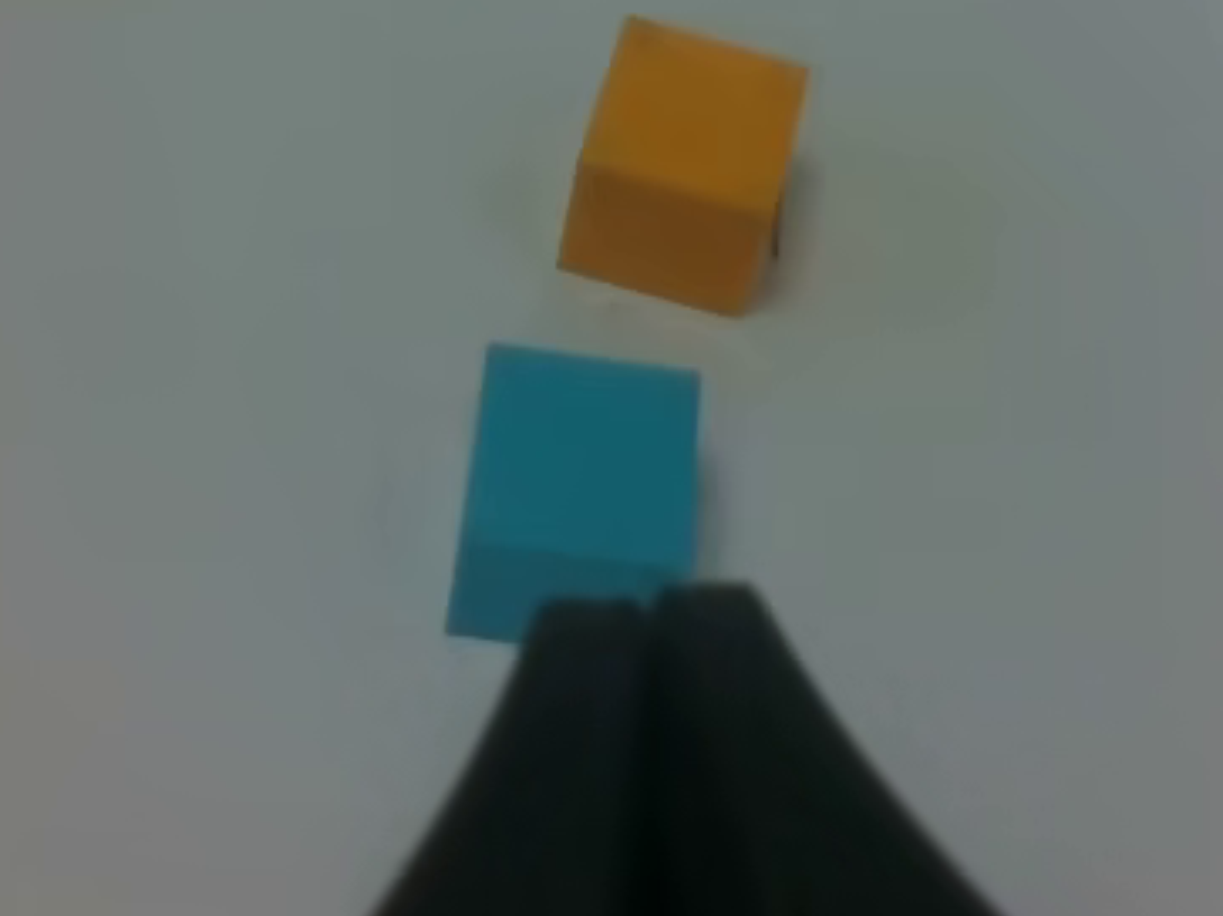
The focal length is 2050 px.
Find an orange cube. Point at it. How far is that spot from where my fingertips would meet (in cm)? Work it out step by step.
Where the fingertips would meet: at (606, 689), depth: about 12.0 cm
Orange cube: at (685, 156), depth: about 40.2 cm
Forward = object depth - fingertip depth = 40.2 - 12.0 = 28.2 cm
Right of the fingertips: about 2.1 cm
Down from the fingertips: about -3.4 cm
Total distance = sqrt(forward^2 + right^2 + down^2) = sqrt(28.2^2 + 2.1^2 + (-3.4)^2) = 28.5 cm
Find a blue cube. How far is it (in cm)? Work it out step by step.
Pixel: (581, 486)
Edges: (470, 488), (697, 520)
Apparent span = sqrt((697 - 470)^2 + (520 - 488)^2) = 229 px
Actual span: about 4.0 cm
Depth = focal length * actual span / apparent span = 2050 * 4.0 / 229 = 35.8 cm
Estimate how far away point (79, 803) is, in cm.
34.9
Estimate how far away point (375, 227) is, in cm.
43.0
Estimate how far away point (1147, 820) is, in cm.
37.1
